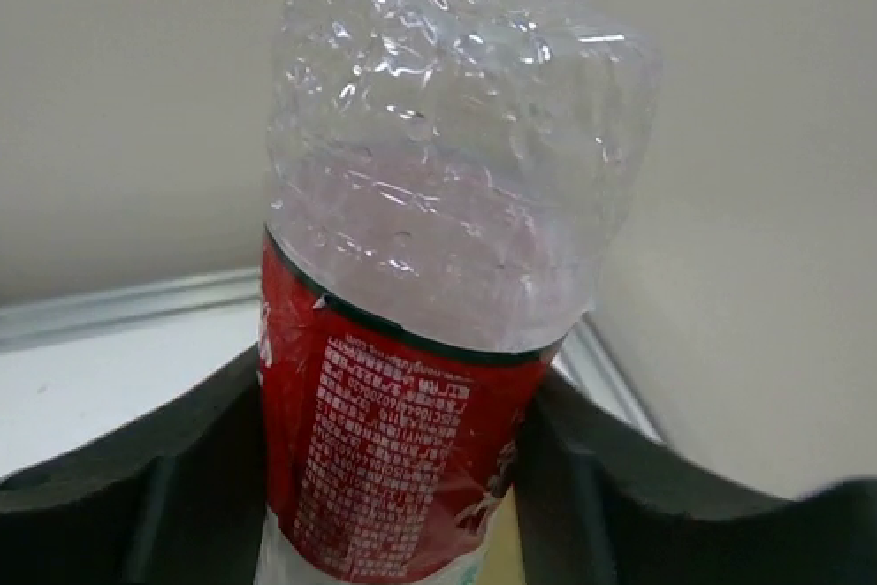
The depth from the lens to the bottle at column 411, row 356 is 99 mm.
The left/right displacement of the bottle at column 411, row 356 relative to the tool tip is 5 mm to the right.
